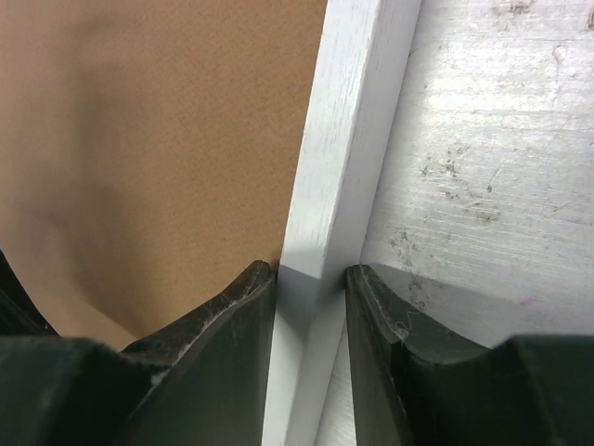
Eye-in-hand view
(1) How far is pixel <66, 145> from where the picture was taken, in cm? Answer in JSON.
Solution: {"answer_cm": 25.2}
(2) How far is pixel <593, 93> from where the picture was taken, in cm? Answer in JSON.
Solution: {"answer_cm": 10.0}
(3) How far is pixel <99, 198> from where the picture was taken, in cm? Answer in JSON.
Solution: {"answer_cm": 23.5}
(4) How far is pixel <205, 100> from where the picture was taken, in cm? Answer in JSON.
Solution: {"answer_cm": 17.2}
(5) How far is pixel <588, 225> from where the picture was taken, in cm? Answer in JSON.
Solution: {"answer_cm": 10.4}
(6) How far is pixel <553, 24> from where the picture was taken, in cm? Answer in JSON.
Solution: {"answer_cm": 10.4}
